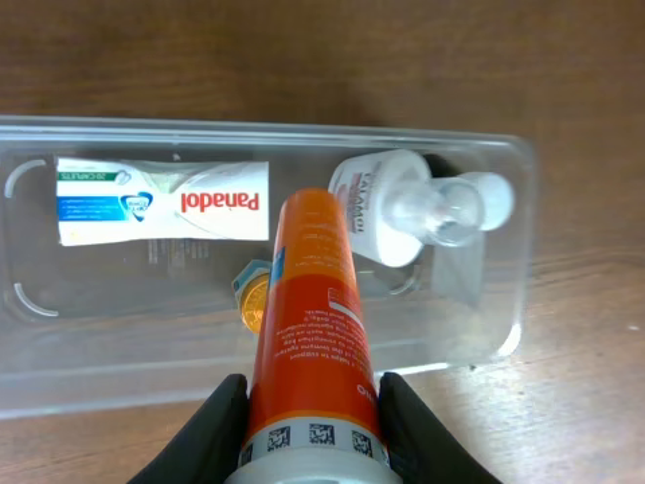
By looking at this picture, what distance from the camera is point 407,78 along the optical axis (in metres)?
0.322

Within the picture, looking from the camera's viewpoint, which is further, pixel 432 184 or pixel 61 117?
pixel 61 117

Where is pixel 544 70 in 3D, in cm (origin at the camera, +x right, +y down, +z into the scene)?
(17.9, -13.8, 35.1)

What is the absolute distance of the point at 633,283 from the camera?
41.2 centimetres

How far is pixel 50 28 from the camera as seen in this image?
25.9cm

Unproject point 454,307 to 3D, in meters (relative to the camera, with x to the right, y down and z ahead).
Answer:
(0.110, 0.054, 0.364)

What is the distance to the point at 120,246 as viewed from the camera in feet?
0.945

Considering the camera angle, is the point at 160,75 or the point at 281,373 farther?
the point at 160,75

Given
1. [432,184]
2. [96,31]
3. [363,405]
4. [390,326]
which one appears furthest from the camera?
[390,326]

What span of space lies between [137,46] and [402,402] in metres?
0.279

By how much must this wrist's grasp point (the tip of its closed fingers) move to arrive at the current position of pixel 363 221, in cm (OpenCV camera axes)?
(2.4, -4.5, 14.1)

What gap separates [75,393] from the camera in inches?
11.66

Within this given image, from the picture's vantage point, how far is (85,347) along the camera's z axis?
0.293 meters

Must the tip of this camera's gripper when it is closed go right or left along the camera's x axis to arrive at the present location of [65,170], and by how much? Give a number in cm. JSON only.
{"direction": "left", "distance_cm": 14.3}

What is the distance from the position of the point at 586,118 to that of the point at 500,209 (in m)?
0.215

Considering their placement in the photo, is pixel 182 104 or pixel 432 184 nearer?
pixel 432 184

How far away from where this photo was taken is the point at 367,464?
2.67 inches

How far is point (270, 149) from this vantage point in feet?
0.996

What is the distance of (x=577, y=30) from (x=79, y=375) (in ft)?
1.509

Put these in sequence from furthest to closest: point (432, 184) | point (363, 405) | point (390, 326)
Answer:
point (390, 326), point (432, 184), point (363, 405)

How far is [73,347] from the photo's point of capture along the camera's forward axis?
291 mm

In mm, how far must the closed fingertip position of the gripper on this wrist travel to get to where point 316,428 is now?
23

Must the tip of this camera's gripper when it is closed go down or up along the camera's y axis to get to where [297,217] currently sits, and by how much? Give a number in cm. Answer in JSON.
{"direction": "up", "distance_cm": 4.3}

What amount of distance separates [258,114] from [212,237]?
3.60 inches

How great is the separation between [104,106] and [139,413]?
212 mm

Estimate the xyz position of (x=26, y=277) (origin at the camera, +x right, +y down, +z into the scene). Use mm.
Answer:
(-191, 23, 277)

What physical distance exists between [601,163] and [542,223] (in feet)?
0.252
